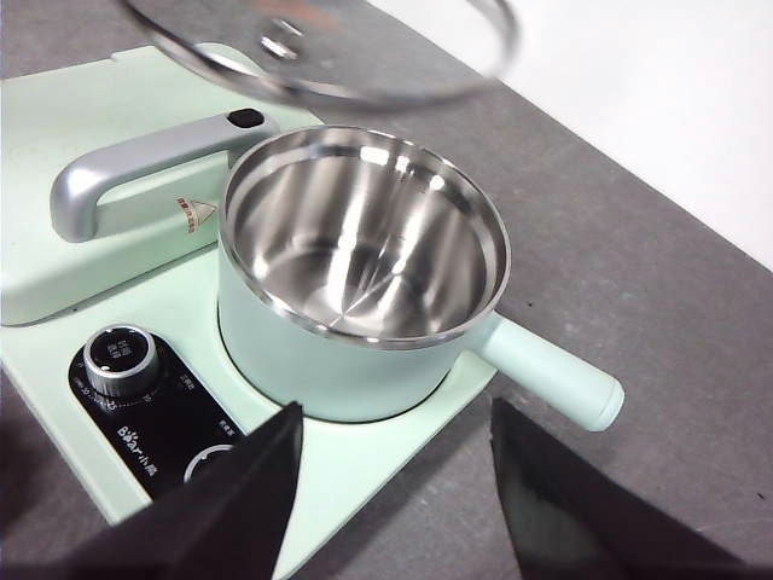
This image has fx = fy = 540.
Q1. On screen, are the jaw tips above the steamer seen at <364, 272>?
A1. no

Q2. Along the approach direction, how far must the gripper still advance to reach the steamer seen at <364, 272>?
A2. 237 mm

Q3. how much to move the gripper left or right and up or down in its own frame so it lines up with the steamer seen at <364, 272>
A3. 22 mm left and 49 mm down

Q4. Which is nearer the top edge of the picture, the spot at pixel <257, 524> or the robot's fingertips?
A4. the robot's fingertips

